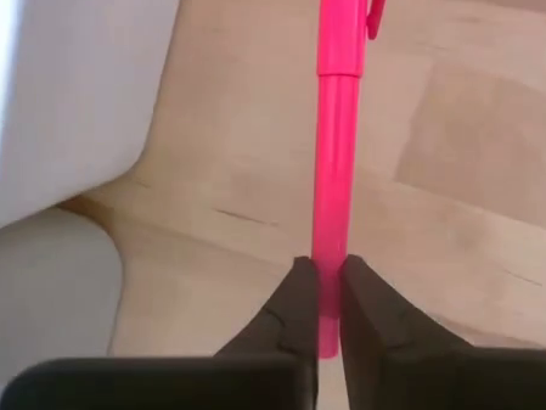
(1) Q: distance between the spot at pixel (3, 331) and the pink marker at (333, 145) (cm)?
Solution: It comes to 10.4 centimeters.
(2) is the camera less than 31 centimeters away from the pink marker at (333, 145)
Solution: Yes.
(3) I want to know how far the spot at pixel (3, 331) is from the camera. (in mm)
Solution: 102 millimeters.
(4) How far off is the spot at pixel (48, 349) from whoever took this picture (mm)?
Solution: Maybe 120 millimeters.
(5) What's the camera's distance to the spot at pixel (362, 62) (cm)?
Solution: Roughly 11.9 centimeters.
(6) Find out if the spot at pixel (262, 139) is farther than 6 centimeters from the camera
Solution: Yes.
